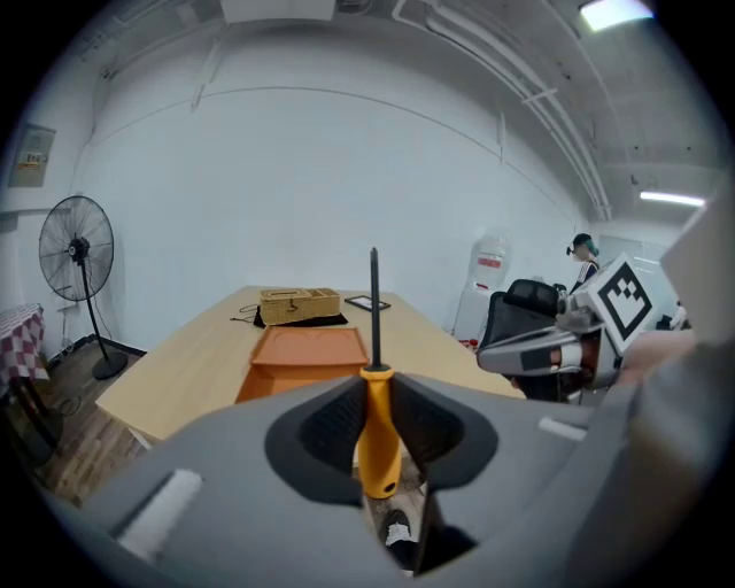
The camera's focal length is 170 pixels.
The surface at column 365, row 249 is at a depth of forty-four inches.
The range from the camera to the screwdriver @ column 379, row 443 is four inches.
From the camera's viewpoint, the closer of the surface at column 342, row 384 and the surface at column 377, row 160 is the surface at column 342, row 384.
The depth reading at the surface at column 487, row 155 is forty-five inches.
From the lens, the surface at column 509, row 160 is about forty-seven inches away.
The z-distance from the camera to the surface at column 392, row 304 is thirty-seven inches.
